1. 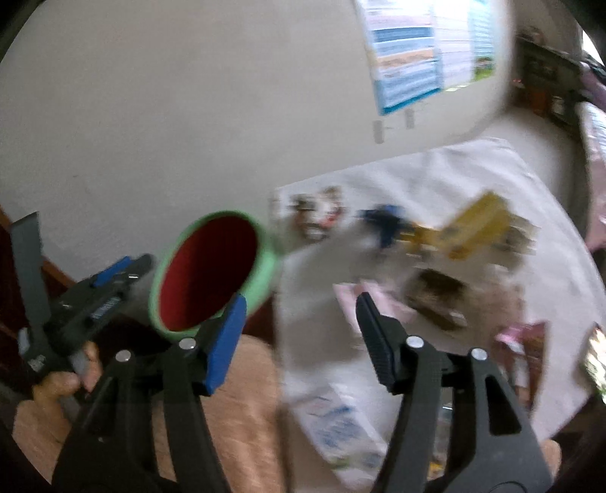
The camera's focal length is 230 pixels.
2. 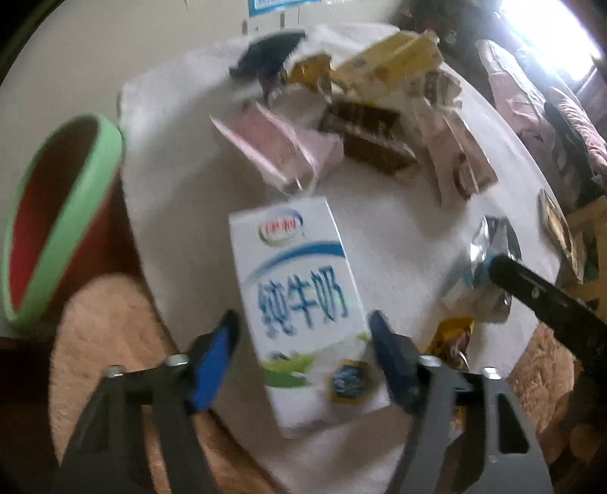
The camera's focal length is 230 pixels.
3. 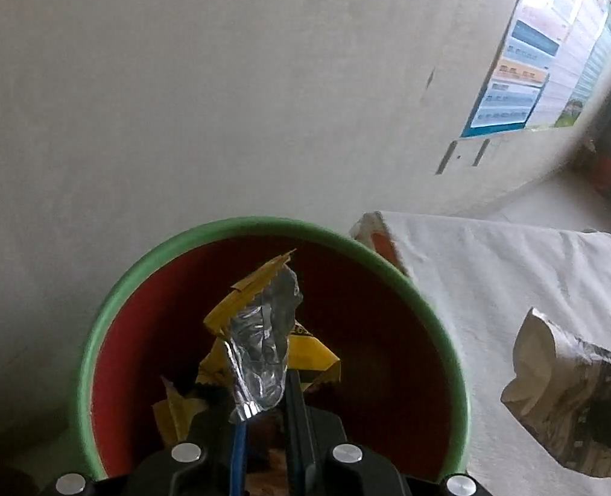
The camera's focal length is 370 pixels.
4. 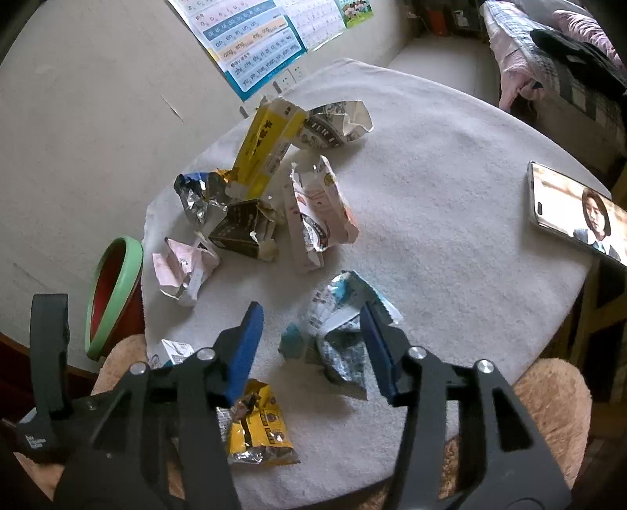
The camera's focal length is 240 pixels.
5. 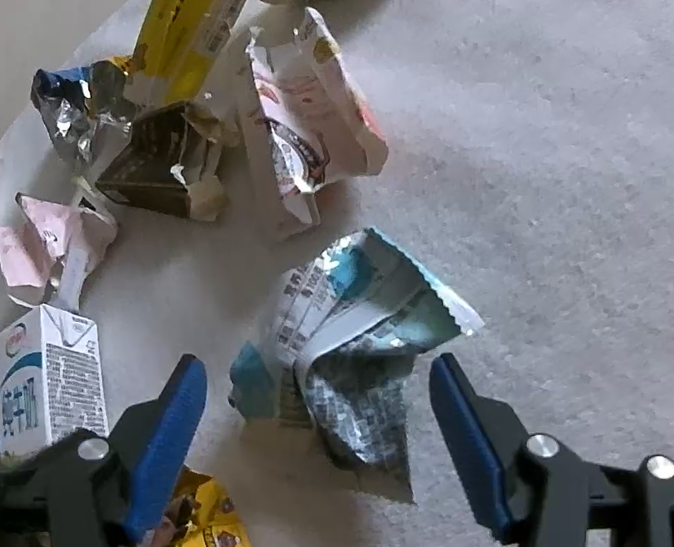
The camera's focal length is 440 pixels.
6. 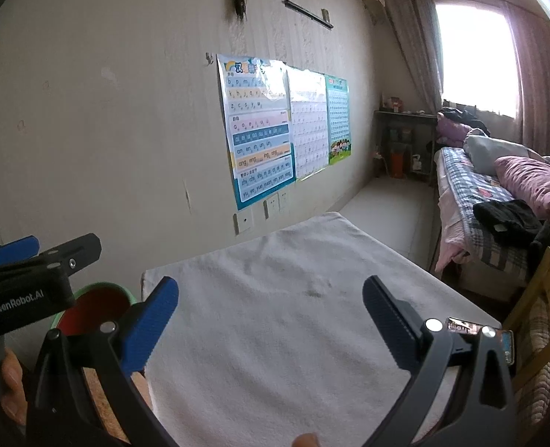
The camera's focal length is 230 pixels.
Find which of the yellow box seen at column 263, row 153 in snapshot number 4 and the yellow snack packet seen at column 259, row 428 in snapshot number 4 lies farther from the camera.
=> yellow box
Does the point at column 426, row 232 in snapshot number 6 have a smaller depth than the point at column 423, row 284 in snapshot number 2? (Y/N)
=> N
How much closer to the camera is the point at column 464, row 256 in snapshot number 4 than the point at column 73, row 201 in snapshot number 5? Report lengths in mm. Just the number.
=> 94
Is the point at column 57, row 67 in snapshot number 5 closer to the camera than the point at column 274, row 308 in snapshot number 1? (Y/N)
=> N
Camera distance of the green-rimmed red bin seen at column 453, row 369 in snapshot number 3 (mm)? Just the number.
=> 215
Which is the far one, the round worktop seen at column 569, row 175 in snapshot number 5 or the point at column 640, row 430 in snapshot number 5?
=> round worktop seen at column 569, row 175 in snapshot number 5
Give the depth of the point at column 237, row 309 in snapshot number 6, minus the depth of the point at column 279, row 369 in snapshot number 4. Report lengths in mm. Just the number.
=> 201
